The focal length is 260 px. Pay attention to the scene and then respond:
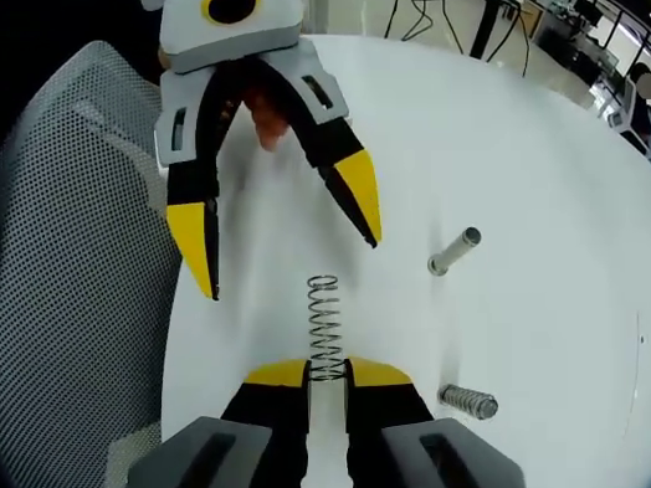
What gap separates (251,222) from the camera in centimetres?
20.6

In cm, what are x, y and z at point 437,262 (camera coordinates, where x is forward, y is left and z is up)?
(17.8, -8.1, -1.3)

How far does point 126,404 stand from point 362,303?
22.3 centimetres

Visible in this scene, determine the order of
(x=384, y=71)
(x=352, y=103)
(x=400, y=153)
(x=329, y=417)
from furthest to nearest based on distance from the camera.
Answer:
(x=384, y=71), (x=352, y=103), (x=400, y=153), (x=329, y=417)

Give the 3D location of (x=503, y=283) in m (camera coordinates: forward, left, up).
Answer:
(0.182, -0.149, -0.033)

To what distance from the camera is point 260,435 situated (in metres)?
0.05

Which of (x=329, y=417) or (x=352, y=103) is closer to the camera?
(x=329, y=417)

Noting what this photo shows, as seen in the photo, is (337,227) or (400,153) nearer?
(337,227)

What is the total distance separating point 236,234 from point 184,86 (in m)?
0.12

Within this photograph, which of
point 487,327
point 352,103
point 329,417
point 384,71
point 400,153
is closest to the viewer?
point 329,417

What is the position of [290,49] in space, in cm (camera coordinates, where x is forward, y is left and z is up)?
(12.3, 2.0, 11.5)

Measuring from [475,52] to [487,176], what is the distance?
0.60 meters

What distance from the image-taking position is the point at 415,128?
24.7 centimetres

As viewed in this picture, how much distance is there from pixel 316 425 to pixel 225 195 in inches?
7.74

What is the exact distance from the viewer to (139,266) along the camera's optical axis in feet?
0.60

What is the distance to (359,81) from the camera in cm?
28.0

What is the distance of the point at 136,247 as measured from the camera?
180mm

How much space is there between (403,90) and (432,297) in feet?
0.81

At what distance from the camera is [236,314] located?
0.18 metres

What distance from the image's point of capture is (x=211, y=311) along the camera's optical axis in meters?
0.18

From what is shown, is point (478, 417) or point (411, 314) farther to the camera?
point (411, 314)

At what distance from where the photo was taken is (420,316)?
0.17 metres

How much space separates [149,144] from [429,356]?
0.933 feet
